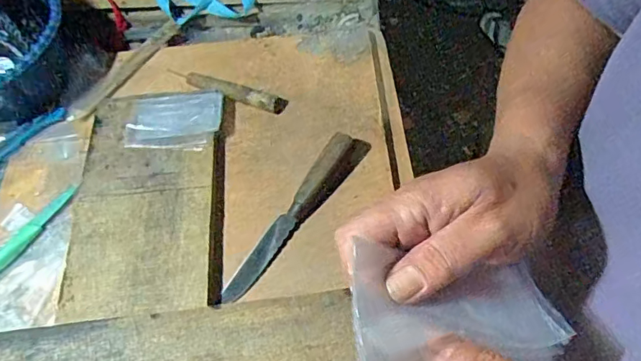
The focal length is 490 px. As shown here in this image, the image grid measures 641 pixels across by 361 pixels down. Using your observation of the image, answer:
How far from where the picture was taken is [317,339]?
0.473 m

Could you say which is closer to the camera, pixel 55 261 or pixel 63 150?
pixel 55 261

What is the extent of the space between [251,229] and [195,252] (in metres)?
0.070

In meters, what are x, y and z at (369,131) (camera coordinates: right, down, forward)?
(0.063, -0.063, 0.640)

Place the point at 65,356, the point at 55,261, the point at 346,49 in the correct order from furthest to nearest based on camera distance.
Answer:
the point at 346,49, the point at 55,261, the point at 65,356

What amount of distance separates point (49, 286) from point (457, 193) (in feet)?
1.654

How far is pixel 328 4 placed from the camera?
0.780 m

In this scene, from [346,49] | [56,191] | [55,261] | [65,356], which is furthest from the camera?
[346,49]

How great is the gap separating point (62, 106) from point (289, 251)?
397 millimetres

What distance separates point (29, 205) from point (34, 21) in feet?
0.804

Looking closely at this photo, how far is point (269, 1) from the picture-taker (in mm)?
780

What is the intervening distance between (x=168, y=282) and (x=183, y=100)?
0.822 feet

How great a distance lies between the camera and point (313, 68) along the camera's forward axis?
707 mm

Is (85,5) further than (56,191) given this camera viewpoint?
Yes

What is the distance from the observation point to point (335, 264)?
0.553 m

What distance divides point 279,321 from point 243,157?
23.5cm

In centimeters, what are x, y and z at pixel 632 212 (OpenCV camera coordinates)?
(16.9, 1.7, 26.7)

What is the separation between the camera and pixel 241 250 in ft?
1.842

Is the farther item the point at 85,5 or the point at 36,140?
the point at 85,5

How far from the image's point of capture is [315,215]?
0.581 m

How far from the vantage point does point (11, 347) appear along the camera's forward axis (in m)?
0.464

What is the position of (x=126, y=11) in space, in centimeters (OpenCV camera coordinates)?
(-31.1, -27.1, 78.6)

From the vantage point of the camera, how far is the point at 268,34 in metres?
0.803
